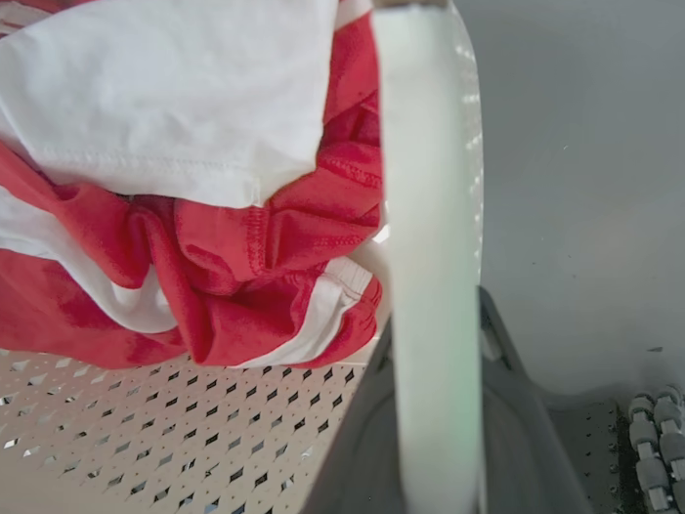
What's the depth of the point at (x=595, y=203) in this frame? In this image, the depth of the point at (x=595, y=203) is roughly 26.6 centimeters.
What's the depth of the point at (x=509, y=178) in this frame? In this image, the depth of the point at (x=509, y=178) is roughly 28.7 centimeters.
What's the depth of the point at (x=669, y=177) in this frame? In this image, the depth of the point at (x=669, y=177) is roughly 24.3 centimeters.
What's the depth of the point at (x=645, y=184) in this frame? In this image, the depth of the point at (x=645, y=184) is roughly 25.0 centimeters.
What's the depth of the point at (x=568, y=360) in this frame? In this image, the depth of the point at (x=568, y=360) is roughly 30.5 centimeters.
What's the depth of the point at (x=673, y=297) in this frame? In this image, the depth of the point at (x=673, y=297) is roughly 26.0 centimeters.
